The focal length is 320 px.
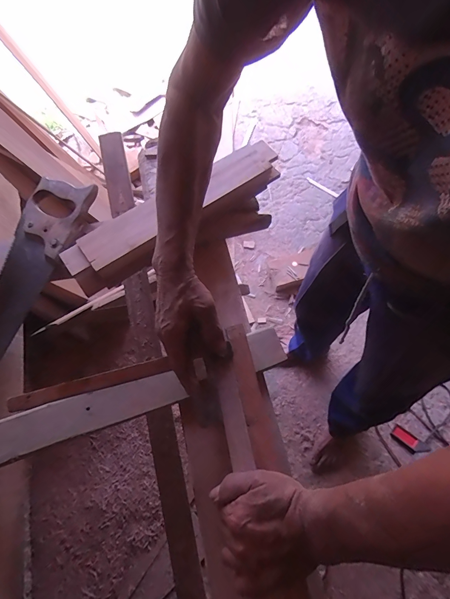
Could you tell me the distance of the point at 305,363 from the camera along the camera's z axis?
3.857 ft

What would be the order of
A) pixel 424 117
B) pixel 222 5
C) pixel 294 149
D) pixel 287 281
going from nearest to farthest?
1. pixel 424 117
2. pixel 222 5
3. pixel 287 281
4. pixel 294 149

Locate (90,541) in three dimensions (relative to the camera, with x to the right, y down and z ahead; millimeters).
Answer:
(-405, 731, 978)

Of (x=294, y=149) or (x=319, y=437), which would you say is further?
(x=294, y=149)

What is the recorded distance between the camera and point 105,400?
48.3 cm

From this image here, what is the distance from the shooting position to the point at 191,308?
0.399m

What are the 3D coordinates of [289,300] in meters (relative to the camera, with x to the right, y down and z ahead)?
(0.259, 0.006, 1.316)

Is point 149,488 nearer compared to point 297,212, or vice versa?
point 149,488

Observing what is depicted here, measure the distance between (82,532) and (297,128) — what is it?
1.965m

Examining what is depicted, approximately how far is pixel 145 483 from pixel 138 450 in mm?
101

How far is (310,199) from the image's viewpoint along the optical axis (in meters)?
1.542

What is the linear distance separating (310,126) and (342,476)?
1.647 meters

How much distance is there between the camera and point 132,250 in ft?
1.681

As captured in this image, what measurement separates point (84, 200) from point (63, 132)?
1.581 meters

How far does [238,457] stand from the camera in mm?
389

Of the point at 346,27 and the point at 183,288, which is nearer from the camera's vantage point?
the point at 346,27

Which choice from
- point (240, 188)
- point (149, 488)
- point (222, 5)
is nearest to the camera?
point (222, 5)

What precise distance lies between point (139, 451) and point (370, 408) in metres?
0.734

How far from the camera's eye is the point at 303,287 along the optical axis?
782 mm

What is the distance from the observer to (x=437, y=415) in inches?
43.53

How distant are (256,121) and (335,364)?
4.378 ft

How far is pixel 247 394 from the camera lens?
1.386 feet

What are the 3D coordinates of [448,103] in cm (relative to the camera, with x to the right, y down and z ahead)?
(13.9, -12.2, 20.2)
